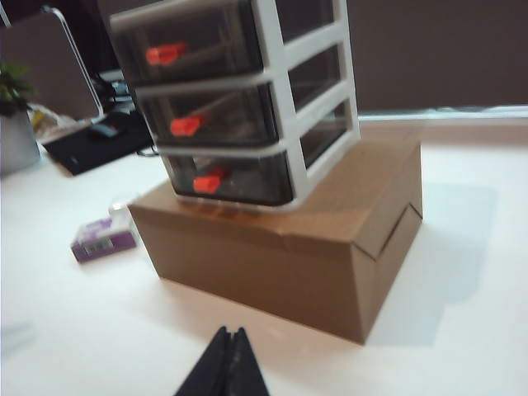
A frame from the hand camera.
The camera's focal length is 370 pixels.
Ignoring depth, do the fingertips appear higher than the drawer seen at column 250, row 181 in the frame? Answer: No.
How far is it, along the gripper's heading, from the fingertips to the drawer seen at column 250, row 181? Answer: 0.196 metres.
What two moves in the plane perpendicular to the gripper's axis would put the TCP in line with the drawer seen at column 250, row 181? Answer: Left 0.010 metres, then down 0.062 metres.
